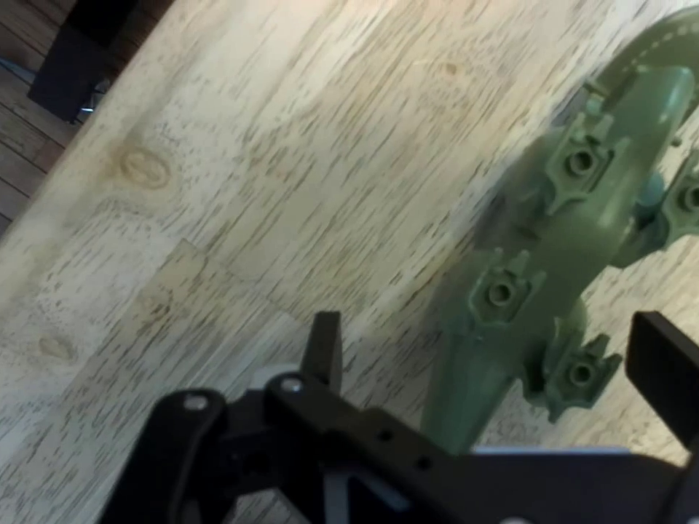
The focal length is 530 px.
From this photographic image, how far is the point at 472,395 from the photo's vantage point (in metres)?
0.152

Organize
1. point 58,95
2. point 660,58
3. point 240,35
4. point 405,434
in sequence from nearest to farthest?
point 405,434
point 660,58
point 240,35
point 58,95

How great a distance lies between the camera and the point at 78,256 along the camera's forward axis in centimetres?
18.3

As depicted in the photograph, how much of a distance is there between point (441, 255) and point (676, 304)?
10.0 centimetres

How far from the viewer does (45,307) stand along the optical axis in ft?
0.610

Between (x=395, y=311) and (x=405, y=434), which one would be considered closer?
(x=405, y=434)

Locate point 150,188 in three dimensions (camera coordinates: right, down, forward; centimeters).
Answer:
(-6.5, -2.4, 17.9)

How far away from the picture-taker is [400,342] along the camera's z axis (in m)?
0.199

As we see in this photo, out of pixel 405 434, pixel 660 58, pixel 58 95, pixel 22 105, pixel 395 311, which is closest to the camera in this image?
pixel 405 434

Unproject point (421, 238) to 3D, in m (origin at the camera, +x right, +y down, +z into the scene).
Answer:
(0.026, -0.008, 0.190)

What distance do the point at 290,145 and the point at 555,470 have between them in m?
0.129

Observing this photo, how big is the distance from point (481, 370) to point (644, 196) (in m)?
0.065

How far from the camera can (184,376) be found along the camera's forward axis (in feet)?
0.641

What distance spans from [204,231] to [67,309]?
5.3 cm

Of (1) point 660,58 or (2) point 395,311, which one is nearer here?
(1) point 660,58

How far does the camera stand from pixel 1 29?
0.928 metres

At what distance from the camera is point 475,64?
0.177 metres

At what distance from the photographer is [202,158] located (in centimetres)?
17.8

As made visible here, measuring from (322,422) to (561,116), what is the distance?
0.461ft

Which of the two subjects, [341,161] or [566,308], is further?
[341,161]

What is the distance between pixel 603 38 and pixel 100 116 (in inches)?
6.64

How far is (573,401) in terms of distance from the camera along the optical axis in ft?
0.472

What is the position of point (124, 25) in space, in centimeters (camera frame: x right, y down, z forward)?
(-35.8, -37.9, 88.5)
